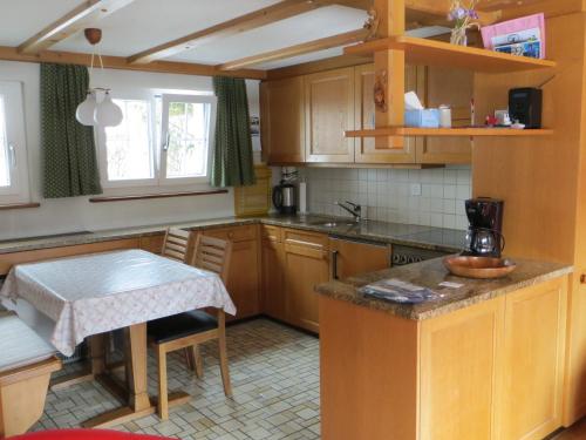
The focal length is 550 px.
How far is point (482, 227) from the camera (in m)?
2.793
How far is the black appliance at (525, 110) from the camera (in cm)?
261.1
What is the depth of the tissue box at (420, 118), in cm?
217.0
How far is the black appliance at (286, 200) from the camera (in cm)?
523.8
